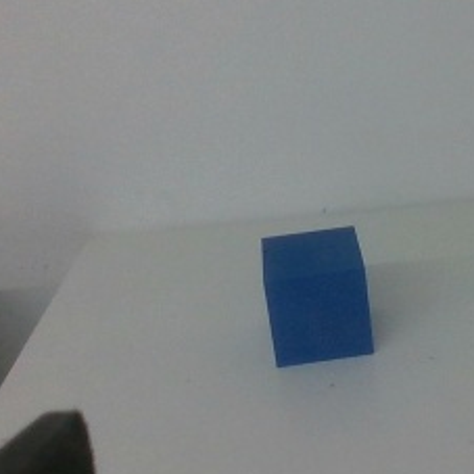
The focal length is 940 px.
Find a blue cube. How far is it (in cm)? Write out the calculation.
Pixel: (314, 259)
Edges: (308, 231), (326, 357)
Span in the image = sqrt((326 - 308)^2 + (357 - 231)^2) = 127 px
Real span ≈ 7.0 cm
Distance from the camera = focal length * real span / span in the image = 940 * 7.0 / 127 = 51.8 cm
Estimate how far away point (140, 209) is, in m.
0.670
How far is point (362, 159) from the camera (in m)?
0.654
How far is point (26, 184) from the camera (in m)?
0.660
